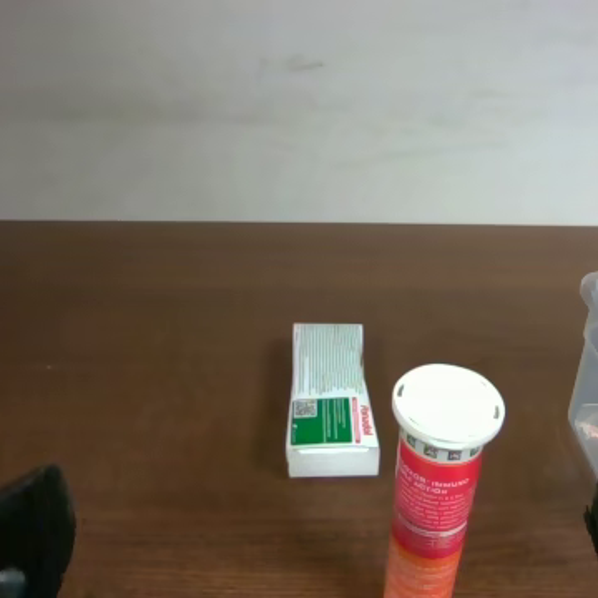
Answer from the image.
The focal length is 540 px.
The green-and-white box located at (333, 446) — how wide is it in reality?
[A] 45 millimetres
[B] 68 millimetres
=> A
